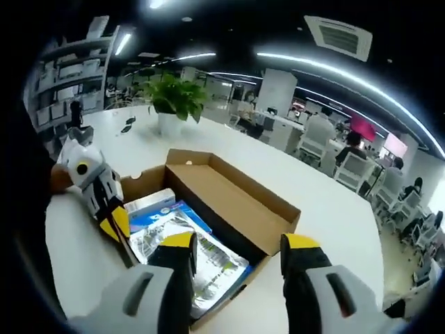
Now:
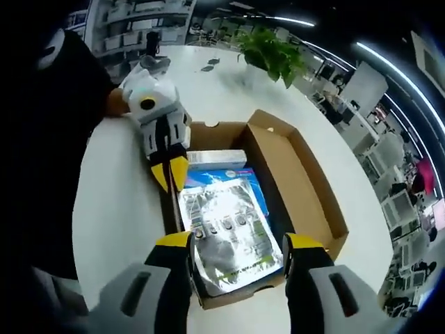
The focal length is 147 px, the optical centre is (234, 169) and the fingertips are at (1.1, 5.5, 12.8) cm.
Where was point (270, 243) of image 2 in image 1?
[223, 252]
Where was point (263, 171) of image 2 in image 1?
[192, 199]
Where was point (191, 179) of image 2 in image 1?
[134, 225]
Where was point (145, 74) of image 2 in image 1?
[75, 143]
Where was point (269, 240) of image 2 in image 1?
[221, 249]
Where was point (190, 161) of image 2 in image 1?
[129, 210]
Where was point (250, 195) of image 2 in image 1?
[187, 220]
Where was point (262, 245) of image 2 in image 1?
[216, 256]
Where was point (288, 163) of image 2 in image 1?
[214, 184]
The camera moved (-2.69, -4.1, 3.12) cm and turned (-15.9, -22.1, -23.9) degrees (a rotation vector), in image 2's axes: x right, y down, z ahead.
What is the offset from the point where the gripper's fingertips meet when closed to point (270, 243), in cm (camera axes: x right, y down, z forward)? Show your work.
Same point in image 1: (223, 252)
Lens distortion: noticeable, but triangulation still works here
Without the rotation = (223, 252) rotated by (15.9, 22.1, 23.9) degrees = (256, 206)
Shift in y = 206 - 243 = -37 px
Pixels from centre = 206 - 169 = 37 px
Depth = (focal length * move down - pixels from centre * move ahead) / shift = (147 * (-4.1) - 37 * 3.12) / (-37) = (-602.7 - 115.44) / (-37) = -718.14 / (-37) = 19.4 cm
Right of the camera: about 5.4 cm
Down from the camera: about 11.0 cm
From the fingertips = (right, down, depth) - fingertips = (5.4, 11.0, 19.4) - (1.1, 5.5, 12.8) = (4.3, 5.5, 6.6) cm
Would the fingertips close on that exact spot? no
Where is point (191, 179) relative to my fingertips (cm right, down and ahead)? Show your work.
Same point in image 1: (134, 225)
Lens distortion: too large to triangulate
Estimated depth: about 21.9 cm
Right of the camera: about -6.6 cm
Down from the camera: about 1.5 cm
From the fingertips = (right, down, depth) - fingertips = (-6.6, 1.5, 21.9) - (1.1, 5.5, 12.8) = (-7.7, -4.0, 9.1) cm
Would the fingertips close on that exact spot? no
